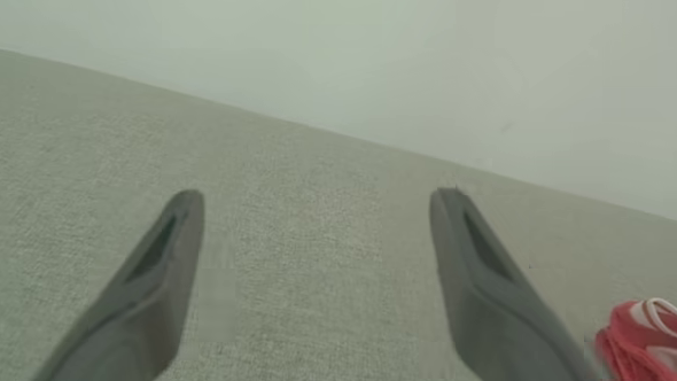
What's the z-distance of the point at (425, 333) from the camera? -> The depth is 27.7cm.
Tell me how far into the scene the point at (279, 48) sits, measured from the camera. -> The camera is 61.7cm from the point at (279, 48).
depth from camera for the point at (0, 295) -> It's 22.7cm away.
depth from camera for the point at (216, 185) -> I'd say 34.0cm.
